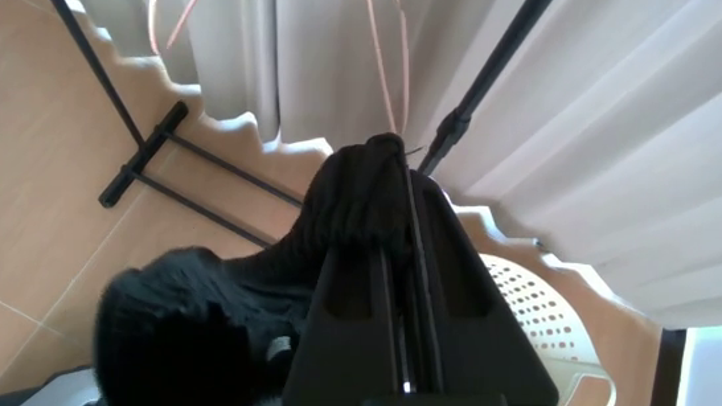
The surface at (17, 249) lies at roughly 1.175 meters from the camera.
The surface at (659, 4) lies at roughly 0.581 meters from the camera.
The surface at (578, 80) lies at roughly 0.742 meters from the camera.
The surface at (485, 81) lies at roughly 0.464 meters from the camera.
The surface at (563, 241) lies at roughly 1.221 meters from the camera.
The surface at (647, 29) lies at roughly 0.617 meters from the camera.
